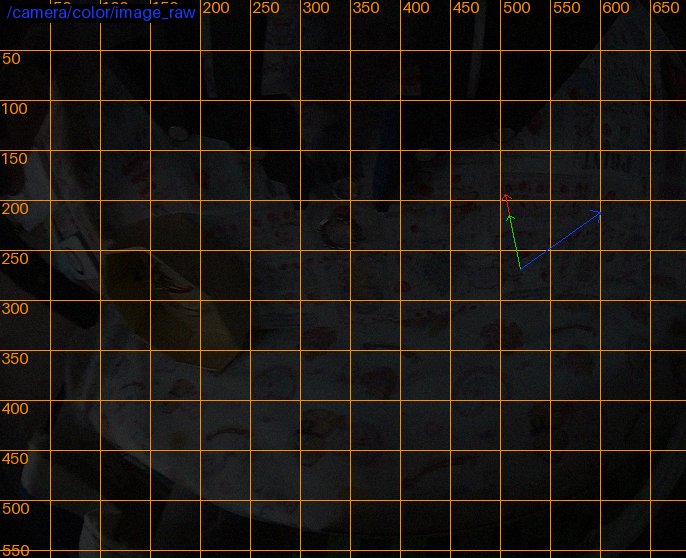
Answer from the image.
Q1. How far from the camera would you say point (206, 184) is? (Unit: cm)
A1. 13.0 cm.

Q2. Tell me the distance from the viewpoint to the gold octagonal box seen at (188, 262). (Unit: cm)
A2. 13.2 cm.

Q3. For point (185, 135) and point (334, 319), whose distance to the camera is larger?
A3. Point (334, 319).

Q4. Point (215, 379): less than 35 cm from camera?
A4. Yep.

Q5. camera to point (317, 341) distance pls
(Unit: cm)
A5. 18.8 cm.

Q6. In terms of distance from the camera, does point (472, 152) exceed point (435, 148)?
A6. Yep.

